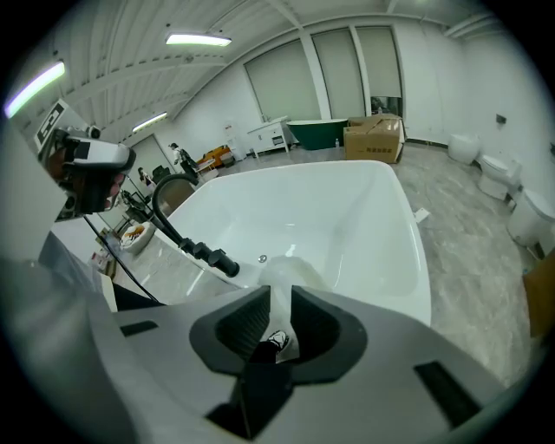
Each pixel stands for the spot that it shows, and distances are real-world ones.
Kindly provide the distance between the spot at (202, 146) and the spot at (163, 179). The distance from the spot at (202, 146) to the spot at (163, 179) is 5.807 m.
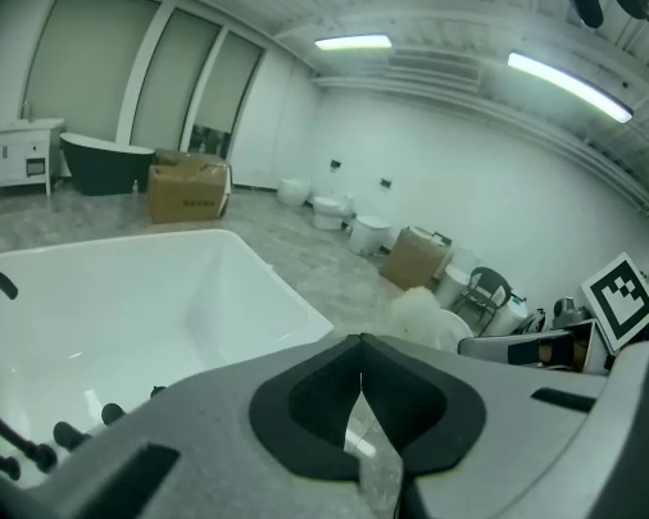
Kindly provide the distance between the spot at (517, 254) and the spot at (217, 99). The distance from the spot at (517, 254) to the spot at (217, 99) is 5.277 m.
